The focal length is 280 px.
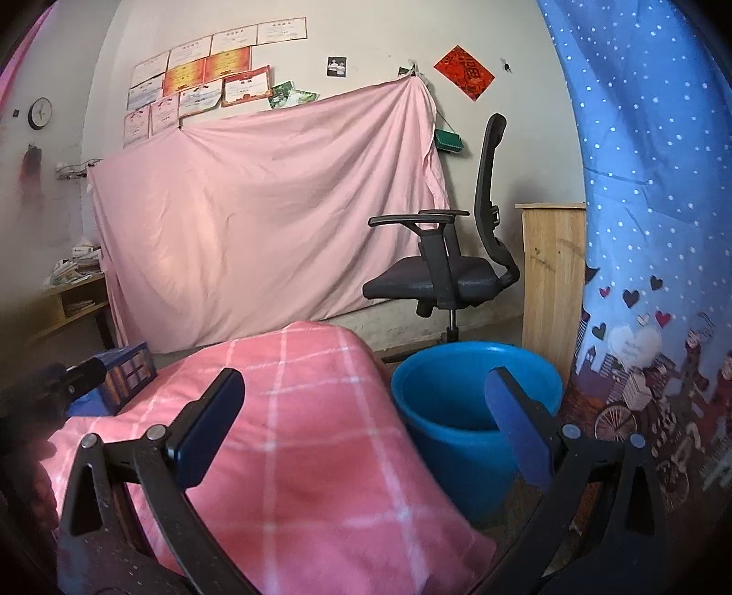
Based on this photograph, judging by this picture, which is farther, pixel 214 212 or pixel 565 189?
pixel 565 189

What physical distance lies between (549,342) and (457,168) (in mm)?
1033

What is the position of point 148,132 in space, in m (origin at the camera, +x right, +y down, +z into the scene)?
(-1.168, -0.875, 1.016)

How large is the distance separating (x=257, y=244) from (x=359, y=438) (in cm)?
117.1

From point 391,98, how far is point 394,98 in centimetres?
1.5

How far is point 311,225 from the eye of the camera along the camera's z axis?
127.0 centimetres

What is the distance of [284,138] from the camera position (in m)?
1.160

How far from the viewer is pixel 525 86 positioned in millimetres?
1273

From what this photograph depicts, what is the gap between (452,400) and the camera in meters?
0.501

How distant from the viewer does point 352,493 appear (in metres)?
0.182

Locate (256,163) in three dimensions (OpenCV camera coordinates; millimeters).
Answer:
(-498, -604, 1164)

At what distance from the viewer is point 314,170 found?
47.50 inches

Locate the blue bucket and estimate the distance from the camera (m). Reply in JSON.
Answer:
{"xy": [476, 403], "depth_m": 0.498}

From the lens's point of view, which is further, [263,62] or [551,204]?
[263,62]

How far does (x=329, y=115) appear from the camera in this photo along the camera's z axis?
1.164 m

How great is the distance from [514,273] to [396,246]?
0.621m

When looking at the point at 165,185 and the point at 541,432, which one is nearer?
the point at 541,432

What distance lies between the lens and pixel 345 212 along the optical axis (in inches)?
50.23
